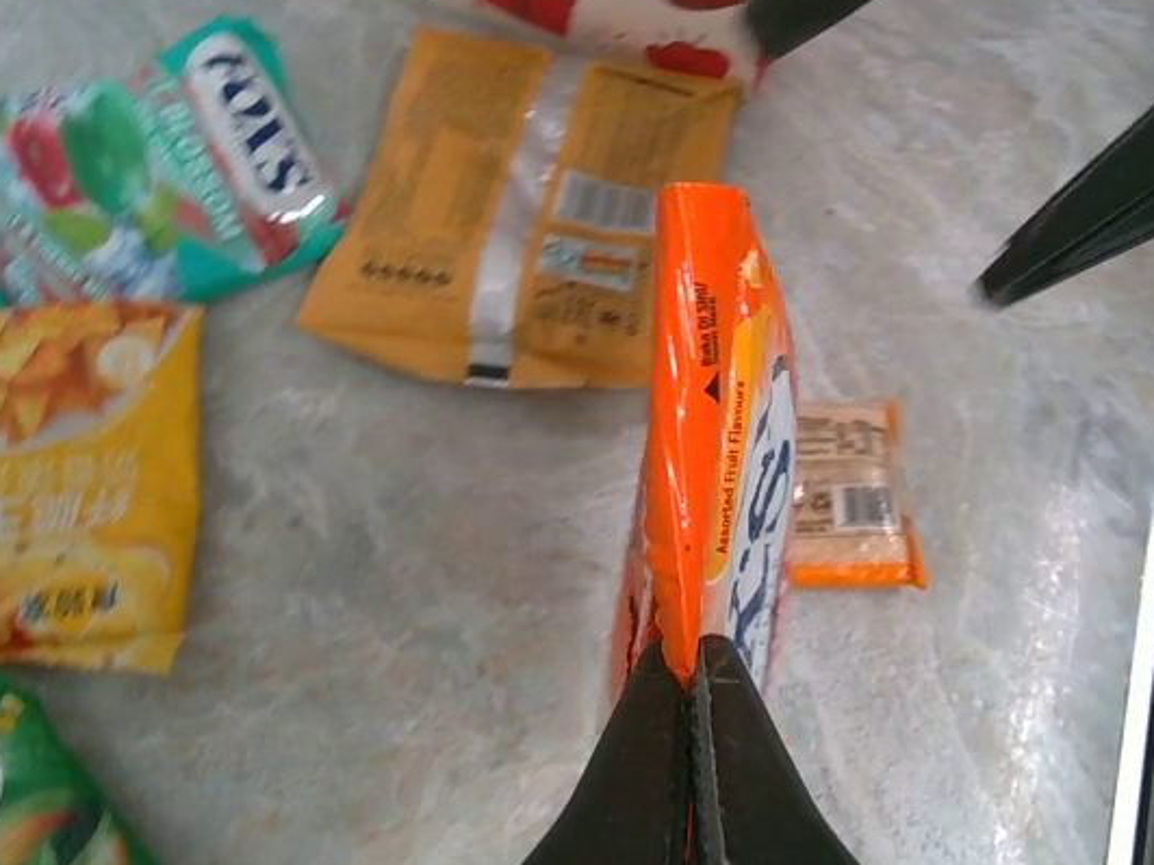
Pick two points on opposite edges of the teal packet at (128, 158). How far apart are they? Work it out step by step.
Physical size ~ 9.8 cm
Opposite edges: (100, 81), (181, 298)
Size in the image = sqrt((181 - 100)**2 + (298 - 81)**2) = 232 px
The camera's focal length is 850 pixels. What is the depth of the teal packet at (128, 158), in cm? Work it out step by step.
Depth = focal length * physical size / size in the image = 850 * 9.8 / 232 = 35.9 cm
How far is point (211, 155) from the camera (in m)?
0.353
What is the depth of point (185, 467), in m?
0.321
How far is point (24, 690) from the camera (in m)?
0.288
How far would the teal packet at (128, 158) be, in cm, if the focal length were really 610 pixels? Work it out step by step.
Depth = focal length * physical size / size in the image = 610 * 9.8 / 232 = 25.8 cm
